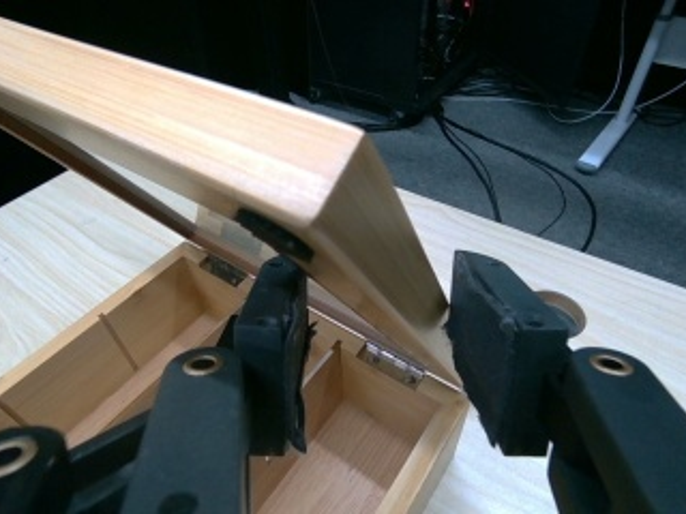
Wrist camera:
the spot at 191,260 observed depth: 334 mm
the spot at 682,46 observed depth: 1509 mm
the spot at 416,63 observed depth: 1630 mm
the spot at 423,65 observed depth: 1721 mm
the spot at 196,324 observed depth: 378 mm
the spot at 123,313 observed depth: 309 mm
